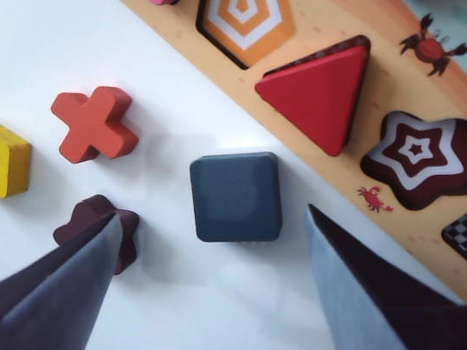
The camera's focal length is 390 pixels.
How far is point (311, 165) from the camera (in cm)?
14.4
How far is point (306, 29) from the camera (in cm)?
12.7
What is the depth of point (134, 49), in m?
0.155
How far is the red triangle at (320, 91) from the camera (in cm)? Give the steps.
Physical size ≈ 3.5 cm
Edge pixels: (293, 124), (366, 38)
Size in the image = sqrt((366 - 293)^2 + (124 - 38)^2) = 113 px
Distance from the camera = focal length * physical size / size in the image = 390 * 3.5 / 113 = 12.1 cm
